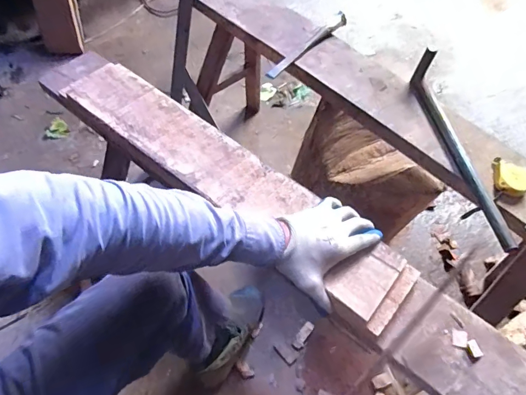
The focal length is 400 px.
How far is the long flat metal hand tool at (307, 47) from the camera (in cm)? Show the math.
Edge pixels: (266, 80), (345, 16)
True size across the line of sight ≈ 22.0 cm
Size in pixels = √((345 - 266)² + (80 - 16)²) = 102 px
Depth = focal length · true size / size in pixels = 400 · 22.0 / 102 = 86.3 cm
